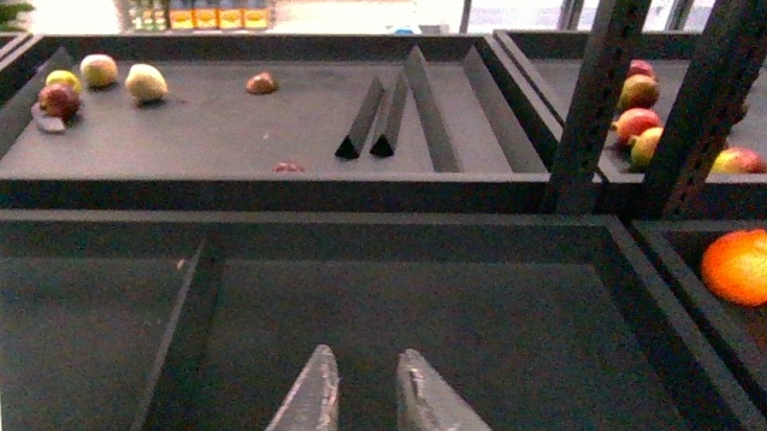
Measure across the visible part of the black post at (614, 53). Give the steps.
Real size ≈ 5.2 cm
Endpoints: (587, 45), (630, 58)
Size in pixels = √((630 − 587)² + (58 − 45)²) = 45 px
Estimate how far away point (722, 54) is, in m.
0.666
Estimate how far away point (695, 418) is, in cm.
59.5
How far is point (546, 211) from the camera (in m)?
0.855
